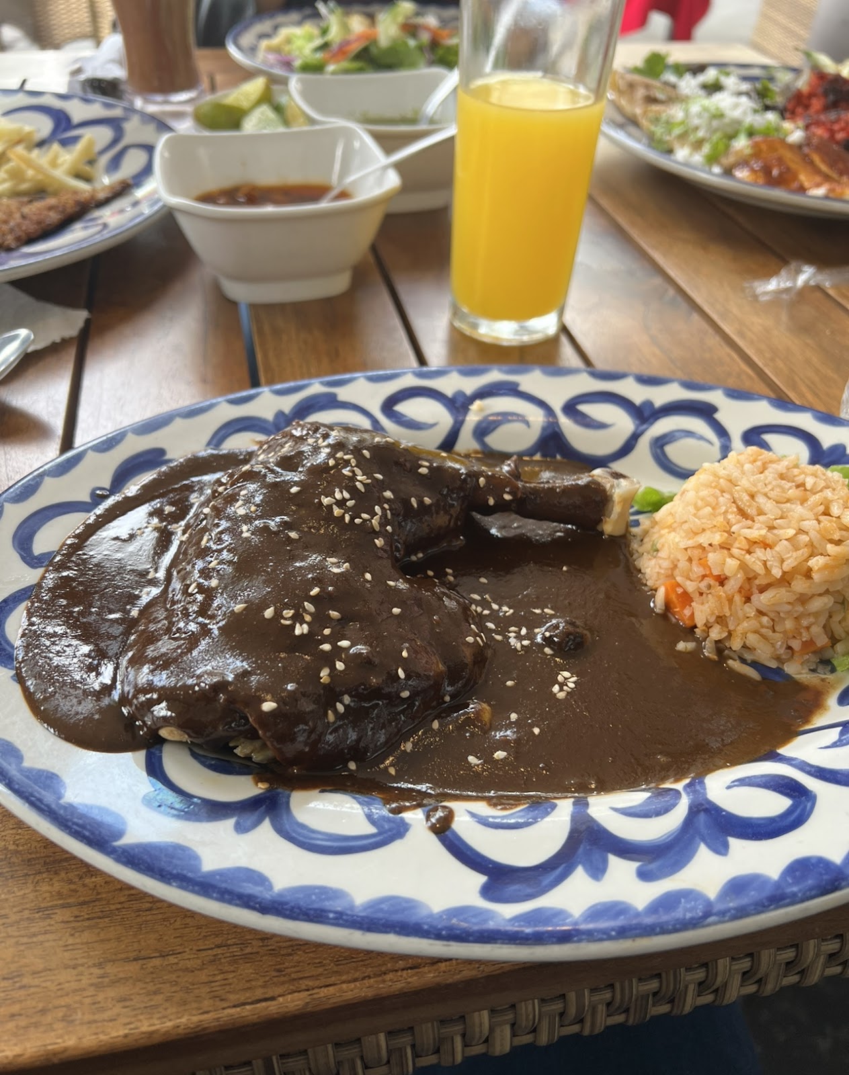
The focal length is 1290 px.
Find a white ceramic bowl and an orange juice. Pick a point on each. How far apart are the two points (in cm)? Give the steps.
White ceramic bowl: pixel (277, 229), depth ~ 52.2 cm
Orange juice: pixel (519, 193), depth ~ 50.7 cm
Offset in the image plane ~ 9.8 cm
Depth offset = 52.2 - 50.7 = 1.5 cm
Straight-line distance = sqrt(offset in the image plane**2 + depth offset**2) = sqrt(9.8**2 + 1.5**2) = 9.9 cm
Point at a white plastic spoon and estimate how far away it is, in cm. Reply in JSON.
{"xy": [390, 160], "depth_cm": 55.3}
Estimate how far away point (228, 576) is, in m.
0.39
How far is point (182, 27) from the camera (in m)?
0.72
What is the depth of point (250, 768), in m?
0.37
